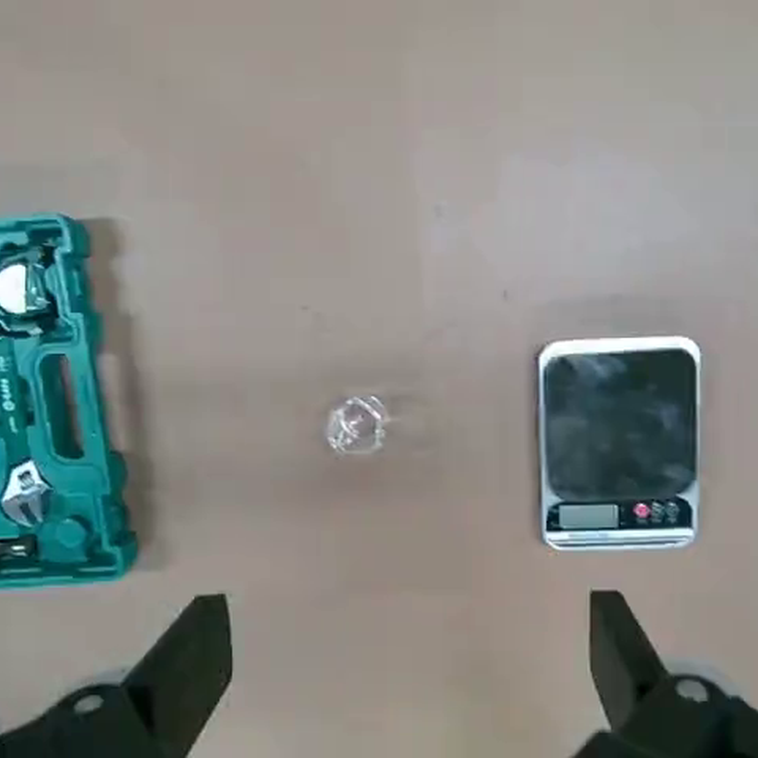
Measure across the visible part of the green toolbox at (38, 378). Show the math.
Actual size ≈ 33.8 cm
Opposite edges: (38, 215), (38, 585)
Apparent size = 585 − 215 = 370 px
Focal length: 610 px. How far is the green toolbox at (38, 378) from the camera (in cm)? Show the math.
Depth = focal length × actual size / apparent size = 610 × 33.8 / 370 = 55.7 cm
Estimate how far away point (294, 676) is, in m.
0.644
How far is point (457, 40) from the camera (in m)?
0.537
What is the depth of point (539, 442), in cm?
59.1
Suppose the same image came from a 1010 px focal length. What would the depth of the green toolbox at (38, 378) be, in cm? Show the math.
Depth = focal length × actual size / apparent size = 1010 × 33.8 / 370 = 92.3 cm
